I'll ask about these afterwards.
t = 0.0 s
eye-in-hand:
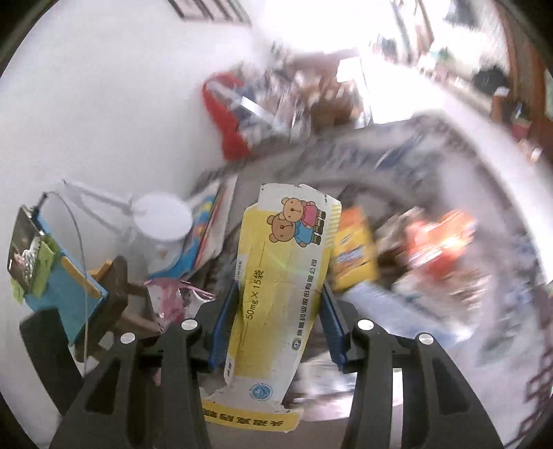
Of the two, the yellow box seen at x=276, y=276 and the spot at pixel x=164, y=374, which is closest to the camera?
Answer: The closer one is the spot at pixel x=164, y=374.
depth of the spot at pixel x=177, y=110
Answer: Close to 710 mm.
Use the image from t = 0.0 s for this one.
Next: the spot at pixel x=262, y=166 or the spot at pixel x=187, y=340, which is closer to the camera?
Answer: Closer: the spot at pixel x=187, y=340
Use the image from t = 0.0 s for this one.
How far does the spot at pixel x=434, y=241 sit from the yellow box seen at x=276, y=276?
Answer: Looks like 212 mm.
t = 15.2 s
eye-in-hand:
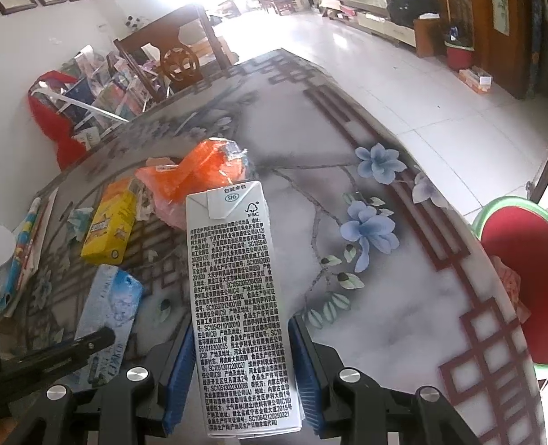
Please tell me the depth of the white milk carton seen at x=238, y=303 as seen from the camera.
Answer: Its depth is about 106 mm.
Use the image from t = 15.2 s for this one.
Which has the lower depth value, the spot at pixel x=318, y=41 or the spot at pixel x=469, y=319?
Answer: Pretty sure it's the spot at pixel x=469, y=319.
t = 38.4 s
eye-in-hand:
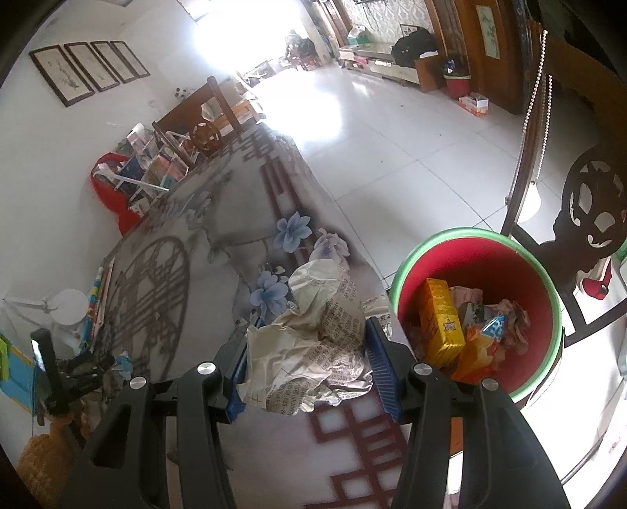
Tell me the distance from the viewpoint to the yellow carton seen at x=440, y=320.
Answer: Close to 290 mm.
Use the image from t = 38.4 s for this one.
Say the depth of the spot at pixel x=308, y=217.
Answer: Roughly 318 mm from the viewpoint.
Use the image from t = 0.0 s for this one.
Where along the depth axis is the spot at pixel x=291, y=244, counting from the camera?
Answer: Estimated at 95 mm.
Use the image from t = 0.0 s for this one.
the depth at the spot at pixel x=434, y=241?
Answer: About 197 mm from the camera.
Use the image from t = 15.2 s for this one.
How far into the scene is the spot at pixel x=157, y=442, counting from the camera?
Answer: Close to 179 mm.
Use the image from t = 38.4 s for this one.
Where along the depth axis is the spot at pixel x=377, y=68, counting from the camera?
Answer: About 2055 mm from the camera.
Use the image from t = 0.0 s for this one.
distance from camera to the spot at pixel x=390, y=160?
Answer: About 395 mm from the camera.
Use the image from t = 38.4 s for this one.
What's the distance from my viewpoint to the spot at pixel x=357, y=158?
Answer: About 1552 mm.
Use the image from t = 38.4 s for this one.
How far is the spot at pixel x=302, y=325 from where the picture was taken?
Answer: The camera is 100 mm from the spot at pixel x=302, y=325.
